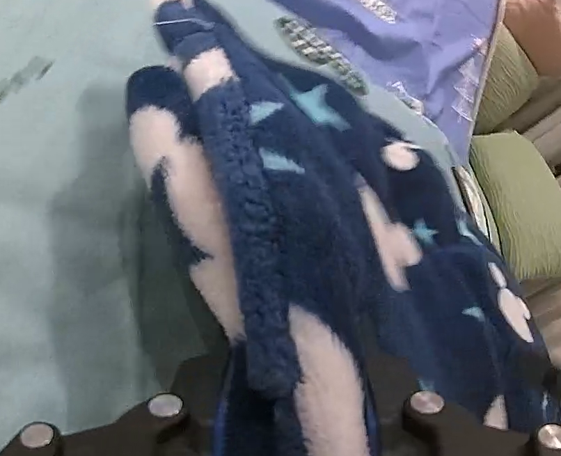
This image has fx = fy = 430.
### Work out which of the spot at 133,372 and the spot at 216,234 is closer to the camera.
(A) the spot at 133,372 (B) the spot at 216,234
B

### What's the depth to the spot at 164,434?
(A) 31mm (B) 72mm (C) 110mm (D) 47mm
B

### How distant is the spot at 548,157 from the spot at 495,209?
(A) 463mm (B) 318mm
A

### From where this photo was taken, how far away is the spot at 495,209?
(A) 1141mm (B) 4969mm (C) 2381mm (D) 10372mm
A

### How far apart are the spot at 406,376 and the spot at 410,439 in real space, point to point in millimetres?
19mm.

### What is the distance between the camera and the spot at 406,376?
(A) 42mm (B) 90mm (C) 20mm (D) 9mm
B

